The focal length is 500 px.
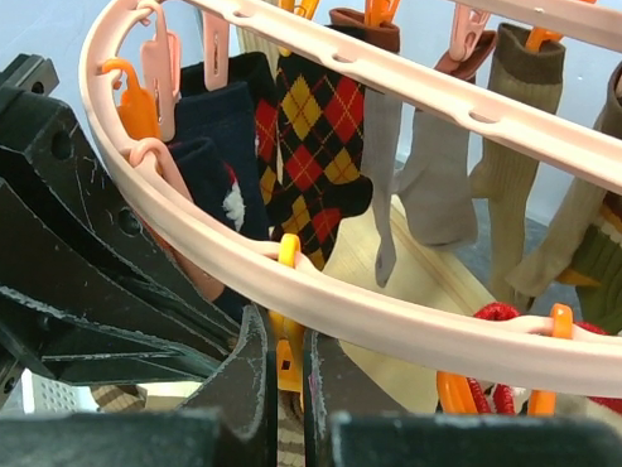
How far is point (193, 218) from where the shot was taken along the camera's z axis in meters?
0.132

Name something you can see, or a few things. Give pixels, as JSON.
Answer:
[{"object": "argyle sock", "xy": [323, 138]}, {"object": "round pink plastic hanger", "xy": [468, 342]}]

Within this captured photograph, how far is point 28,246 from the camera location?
12.4 cm

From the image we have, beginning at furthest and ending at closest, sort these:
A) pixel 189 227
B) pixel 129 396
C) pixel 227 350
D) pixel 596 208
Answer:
pixel 129 396 → pixel 596 208 → pixel 227 350 → pixel 189 227

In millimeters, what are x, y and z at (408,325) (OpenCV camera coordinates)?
(22, 20, 110)

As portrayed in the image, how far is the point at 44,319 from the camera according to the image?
0.532 ft

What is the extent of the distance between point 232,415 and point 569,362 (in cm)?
7.5

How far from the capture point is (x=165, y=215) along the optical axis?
0.136 m

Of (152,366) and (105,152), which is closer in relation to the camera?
(105,152)

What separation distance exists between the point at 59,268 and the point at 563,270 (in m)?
0.424

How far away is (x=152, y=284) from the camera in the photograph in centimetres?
16.0

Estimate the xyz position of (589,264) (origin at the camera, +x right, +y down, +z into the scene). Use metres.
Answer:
(0.235, 0.026, 0.417)

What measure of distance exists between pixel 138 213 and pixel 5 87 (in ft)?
0.157

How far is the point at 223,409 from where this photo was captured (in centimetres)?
7.7

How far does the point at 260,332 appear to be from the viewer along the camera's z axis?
11.9cm

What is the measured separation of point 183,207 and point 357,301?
0.058 m

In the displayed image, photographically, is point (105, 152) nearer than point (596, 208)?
Yes

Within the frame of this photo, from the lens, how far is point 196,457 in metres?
0.033
